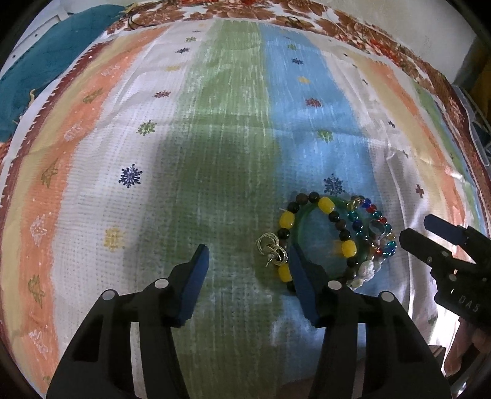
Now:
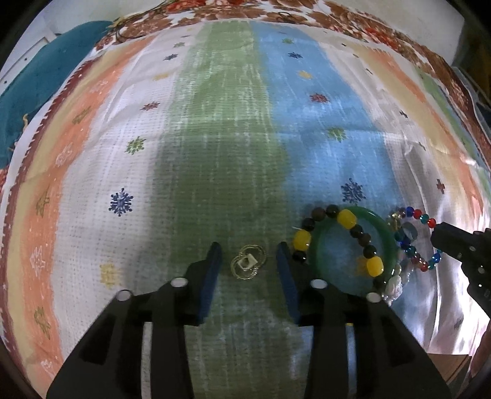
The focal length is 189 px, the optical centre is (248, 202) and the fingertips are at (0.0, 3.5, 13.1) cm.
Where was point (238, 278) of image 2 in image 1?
[230, 246]
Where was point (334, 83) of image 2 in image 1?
[328, 90]
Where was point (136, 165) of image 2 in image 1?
[146, 145]
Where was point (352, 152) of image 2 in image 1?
[337, 152]
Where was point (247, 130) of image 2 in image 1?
[247, 124]
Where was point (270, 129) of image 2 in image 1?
[267, 125]
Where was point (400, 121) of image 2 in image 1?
[387, 129]
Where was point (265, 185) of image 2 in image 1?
[259, 171]
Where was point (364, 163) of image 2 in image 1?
[347, 162]
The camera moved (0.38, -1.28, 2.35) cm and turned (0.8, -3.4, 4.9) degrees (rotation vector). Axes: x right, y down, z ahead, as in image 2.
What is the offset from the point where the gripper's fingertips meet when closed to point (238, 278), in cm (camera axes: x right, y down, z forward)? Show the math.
Same point in image 1: (230, 246)
Lens distortion: too large to triangulate
Depth ≈ 11.2 cm
Right of the camera ≈ -0.6 cm
Down from the camera ≈ 4.7 cm
From the fingertips = (right, down, depth) − fingertips = (-0.6, 4.7, 11.2) − (0.0, 3.5, 13.1) = (-0.6, 1.2, -1.9) cm
Is that point where the fingertips would close? yes
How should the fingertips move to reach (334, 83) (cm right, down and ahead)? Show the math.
Same point in image 1: (328, 90)
Lens distortion: too large to triangulate
Depth ≈ 19.3 cm
Right of the camera ≈ 11.2 cm
Down from the camera ≈ -15.5 cm
From the fingertips = (right, down, depth) − fingertips = (11.2, -15.5, 19.3) − (0.0, 3.5, 13.1) = (11.2, -19.0, 6.2) cm
Is that point where the fingertips would close? no
